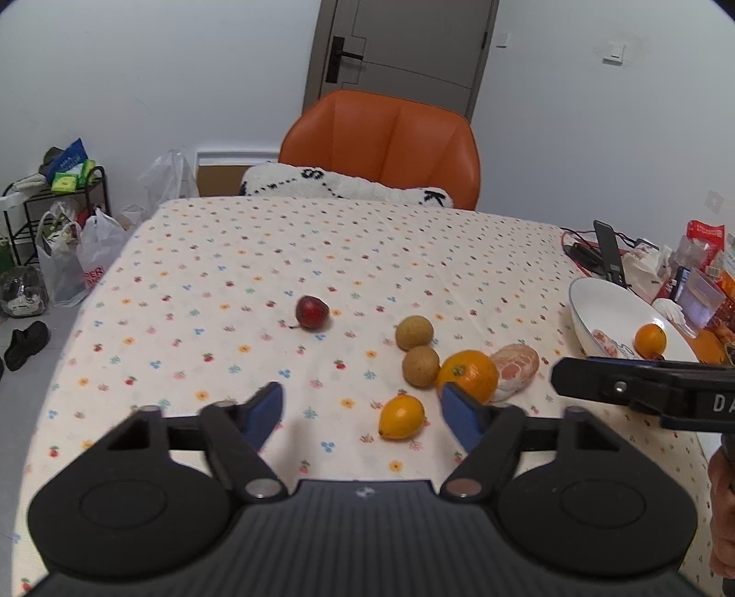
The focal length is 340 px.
Suppose the small smooth orange citrus fruit at pixel x=649, y=343 is centered in the frame; which way should the camera turn to center the larger round orange at pixel x=471, y=369 instead, right or left?
Options: left | right
Answer: left
If this photo were mirrored horizontally, would the dark red round fruit at pixel x=312, y=312 appear to the right or left of the small smooth orange citrus fruit at pixel x=649, y=343?
Options: right | left
Answer: right
Hauling the dark red round fruit at pixel x=312, y=312 over to the larger round orange at pixel x=471, y=369, which side of the dark red round fruit at pixel x=312, y=312 is the leading side, right or left?
Options: left | right
Answer: right
